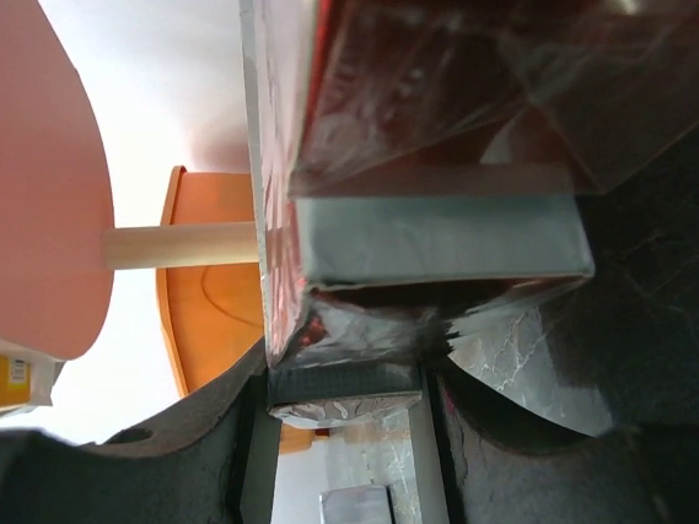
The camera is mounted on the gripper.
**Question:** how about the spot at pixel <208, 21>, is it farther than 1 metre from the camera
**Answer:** no

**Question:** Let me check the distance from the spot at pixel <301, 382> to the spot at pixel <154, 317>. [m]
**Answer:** Straight line: 0.784 metres.

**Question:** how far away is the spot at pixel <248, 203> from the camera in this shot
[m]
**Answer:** Looks like 0.528 metres.

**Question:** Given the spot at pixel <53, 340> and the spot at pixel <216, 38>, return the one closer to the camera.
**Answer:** The spot at pixel <53, 340>, it seems.

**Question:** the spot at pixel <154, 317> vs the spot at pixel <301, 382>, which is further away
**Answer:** The spot at pixel <154, 317> is further.

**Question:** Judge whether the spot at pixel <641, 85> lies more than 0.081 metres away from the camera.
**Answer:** no

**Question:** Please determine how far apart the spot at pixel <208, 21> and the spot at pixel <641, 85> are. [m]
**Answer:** Around 0.457 metres.

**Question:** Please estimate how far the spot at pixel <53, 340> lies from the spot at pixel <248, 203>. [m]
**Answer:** About 0.308 metres, straight-line.

